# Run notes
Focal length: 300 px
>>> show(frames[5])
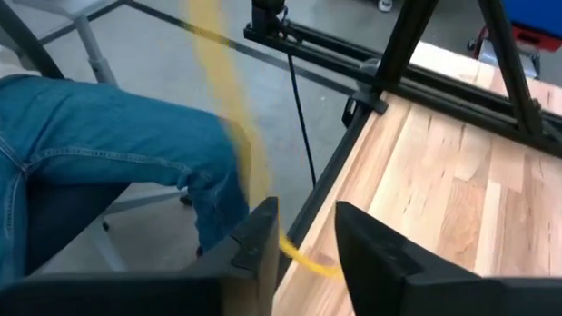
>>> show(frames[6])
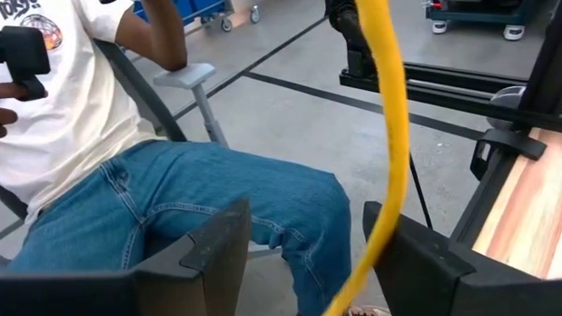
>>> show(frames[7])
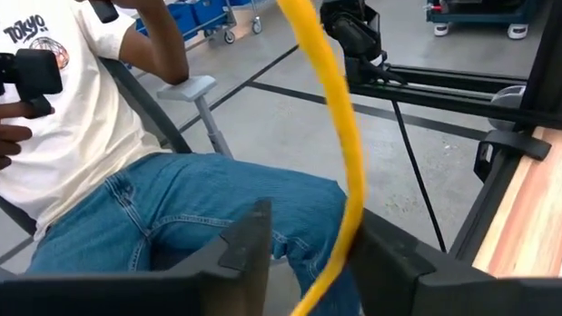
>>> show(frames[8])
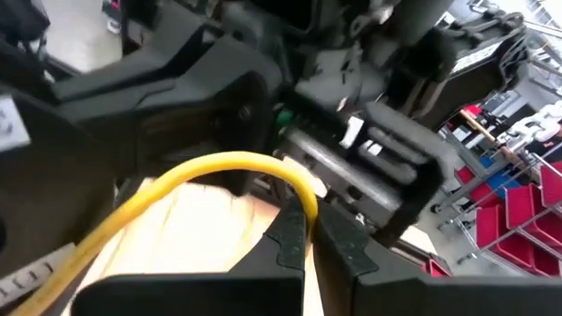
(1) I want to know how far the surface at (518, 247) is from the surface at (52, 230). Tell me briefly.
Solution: Approximately 360.6 centimeters.
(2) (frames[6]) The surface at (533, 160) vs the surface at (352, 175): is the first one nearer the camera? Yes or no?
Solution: yes
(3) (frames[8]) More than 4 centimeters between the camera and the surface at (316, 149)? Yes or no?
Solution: yes
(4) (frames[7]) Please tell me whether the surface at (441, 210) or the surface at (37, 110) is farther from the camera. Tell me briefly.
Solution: The surface at (441, 210) is farther.
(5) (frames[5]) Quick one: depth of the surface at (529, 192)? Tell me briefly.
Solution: The surface at (529, 192) sits about 39.7 centimeters away.
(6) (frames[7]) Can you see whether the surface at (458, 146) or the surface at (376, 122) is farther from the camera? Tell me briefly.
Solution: I think the surface at (376, 122).
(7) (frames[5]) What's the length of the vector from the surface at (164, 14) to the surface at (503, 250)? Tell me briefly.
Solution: It's about 227.8 centimeters.
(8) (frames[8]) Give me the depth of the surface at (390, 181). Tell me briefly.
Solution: The camera is 10.1 centimeters from the surface at (390, 181).
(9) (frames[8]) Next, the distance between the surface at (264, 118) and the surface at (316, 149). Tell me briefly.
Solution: Around 2.3 centimeters.
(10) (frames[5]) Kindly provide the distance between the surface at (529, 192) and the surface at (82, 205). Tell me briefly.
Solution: Approximately 81.9 centimeters.
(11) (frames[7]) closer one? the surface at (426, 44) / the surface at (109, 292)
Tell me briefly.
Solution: That's the surface at (109, 292).
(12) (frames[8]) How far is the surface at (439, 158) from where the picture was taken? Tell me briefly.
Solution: 8.4 centimeters, roughly.
